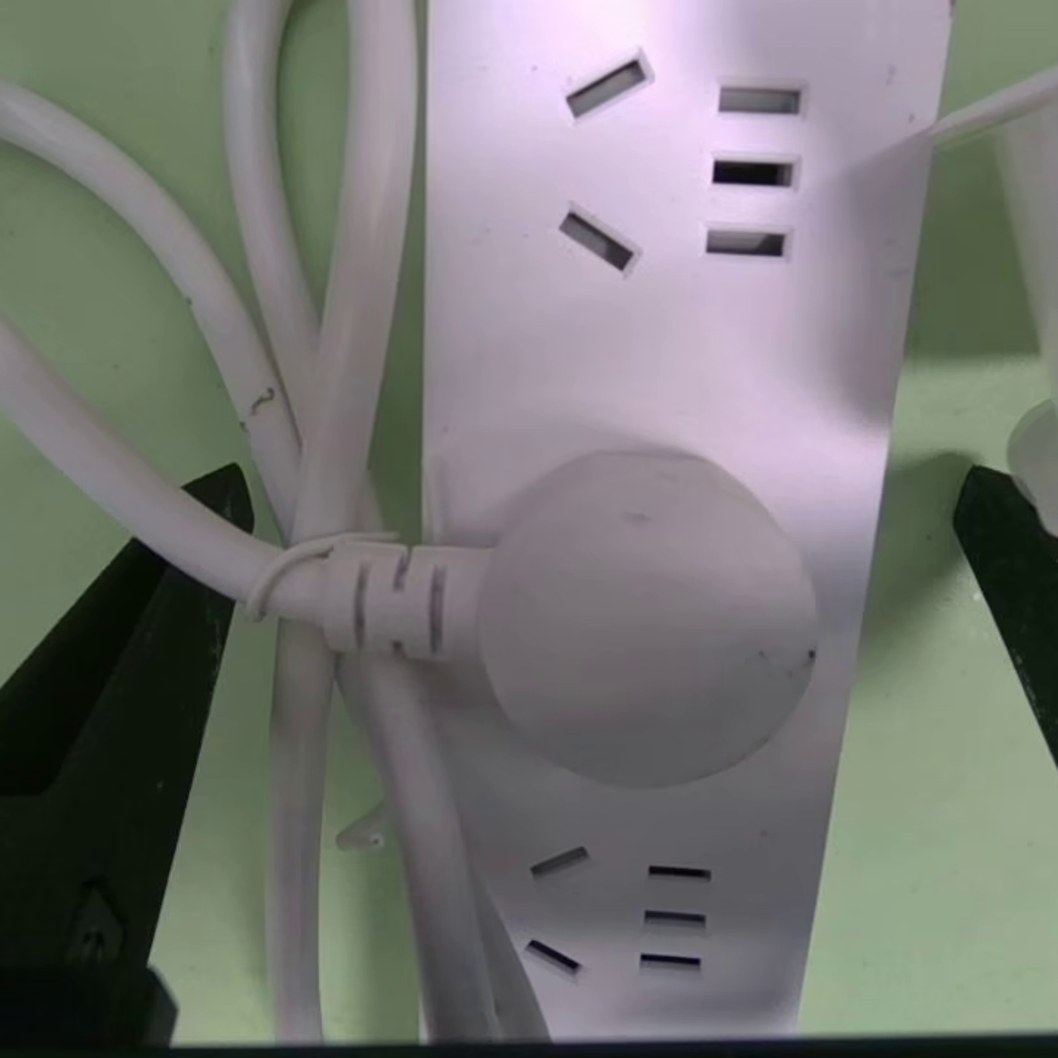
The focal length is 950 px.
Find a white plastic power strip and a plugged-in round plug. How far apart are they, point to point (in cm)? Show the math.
White plastic power strip: pixel (681, 149), depth: about 8.9 cm
Plugged-in round plug: pixel (647, 626), depth: about 8.6 cm
Gap across the image: about 4.5 cm
Depth gap = 8.9 - 8.6 = 0.3 cm
Total distance = sqrt(gap across the image^2 + depth gap^2) = sqrt(4.5^2 + 0.3^2) = 4.5 cm
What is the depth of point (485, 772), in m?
0.108
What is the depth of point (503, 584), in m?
0.086
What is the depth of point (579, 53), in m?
0.088
